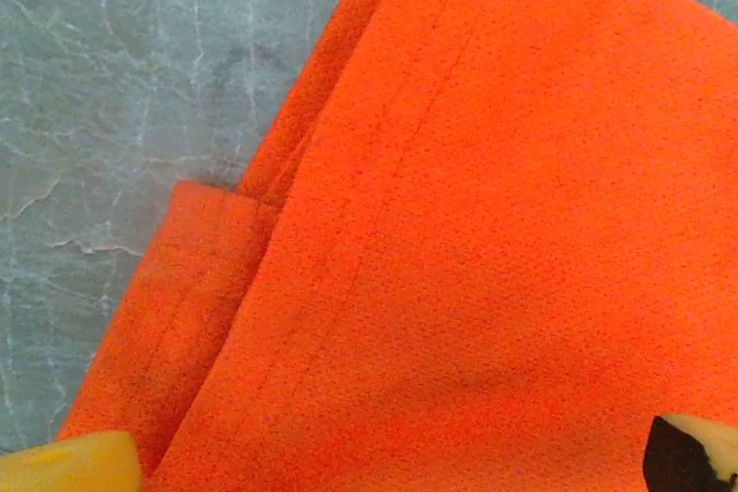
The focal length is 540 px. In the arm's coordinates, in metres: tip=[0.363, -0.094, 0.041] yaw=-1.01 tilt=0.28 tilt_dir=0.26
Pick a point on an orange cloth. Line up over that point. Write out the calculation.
Orange cloth: pixel (522, 225)
Where the gripper would land: (383, 398)
Offset right in the image: about 0.028 m
Offset up in the image: about 0.034 m
Image right, in the arm's axes = (cos(yaw), sin(yaw)) = (cos(-1.01), sin(-1.01)) = (0.532, -0.847)
Image up, in the arm's axes = (-sin(yaw), cos(yaw)) = (0.847, 0.532)
Move = offset right * image right + offset up * image up = 0.028 * (0.532, -0.847) + 0.034 * (0.847, 0.532) = (0.044, -0.006) m
New position = tip + move = (0.363, -0.094) + (0.044, -0.006) = (0.407, -0.100) m
Distance to move = sqrt(0.044^2 + (-0.006)^2) = 0.044 m
Already lined up (within 0.02 m)? 0.044 >= 0.02, so no
